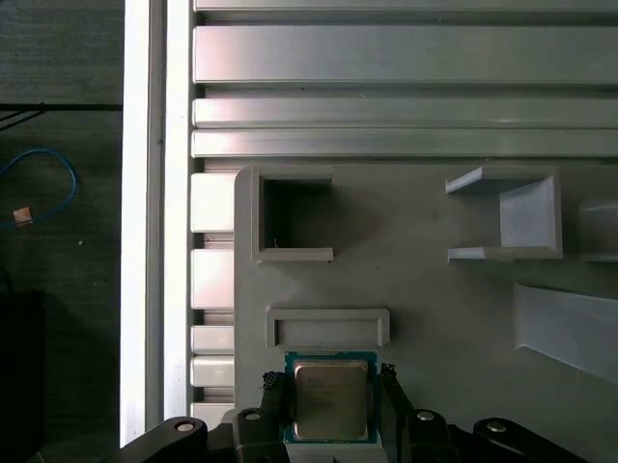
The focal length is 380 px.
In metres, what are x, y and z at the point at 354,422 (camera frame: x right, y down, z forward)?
(0.018, 0.071, 0.146)

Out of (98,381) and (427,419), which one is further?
(98,381)

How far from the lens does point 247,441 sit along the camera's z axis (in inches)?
3.73

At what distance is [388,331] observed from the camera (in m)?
0.180

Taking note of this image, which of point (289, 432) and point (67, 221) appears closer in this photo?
point (289, 432)

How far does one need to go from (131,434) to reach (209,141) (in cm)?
15.9

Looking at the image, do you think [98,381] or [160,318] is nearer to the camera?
[160,318]

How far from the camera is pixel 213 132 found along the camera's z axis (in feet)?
0.662

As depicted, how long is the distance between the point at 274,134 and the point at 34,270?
113.2 centimetres

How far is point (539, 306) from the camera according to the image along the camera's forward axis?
0.176 meters

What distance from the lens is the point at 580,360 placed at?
14.9 cm

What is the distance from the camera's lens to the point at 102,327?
1.034 m

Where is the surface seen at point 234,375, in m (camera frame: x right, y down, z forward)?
(-0.038, 0.070, 0.191)

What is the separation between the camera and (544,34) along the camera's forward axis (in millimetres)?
203

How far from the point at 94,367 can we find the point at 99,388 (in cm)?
5.9

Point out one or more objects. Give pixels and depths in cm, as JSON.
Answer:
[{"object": "cpu", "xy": [329, 401], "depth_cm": 14.6}, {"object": "grey fixture plate", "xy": [425, 288], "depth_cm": 19.2}]

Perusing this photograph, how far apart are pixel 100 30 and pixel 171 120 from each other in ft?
3.735

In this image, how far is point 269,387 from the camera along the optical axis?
0.449 feet
